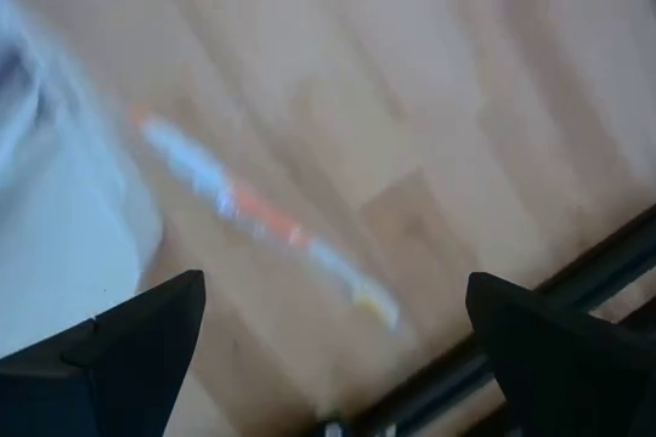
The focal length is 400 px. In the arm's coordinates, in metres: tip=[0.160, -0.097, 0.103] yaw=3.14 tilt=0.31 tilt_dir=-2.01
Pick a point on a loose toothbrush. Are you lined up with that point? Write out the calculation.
Loose toothbrush: at (264, 223)
Going straight down, the gripper lands at: (291, 236)
Gap right in the picture: about -0.016 m
Gap up in the picture: about 0.008 m
Picture right, in the arm's axes = (cos(yaw), sin(yaw)) = (cos(3.14), sin(3.14)) = (-1.000, 0.002)
Picture up, in the arm's axes = (-sin(yaw), cos(yaw)) = (-0.002, -1.000)
Move = gap right * picture right + gap up * picture up = -0.016 * (-1.000, 0.002) + 0.008 * (-0.002, -1.000) = (0.016, -0.008) m
Target = tip + move = (0.160, -0.097) + (0.016, -0.008) = (0.176, -0.105) m
Distance to move = sqrt(0.016^2 + (-0.008)^2) = 0.018 m
Lined up (within 0.02 m)? 0.018 < 0.02, so yes
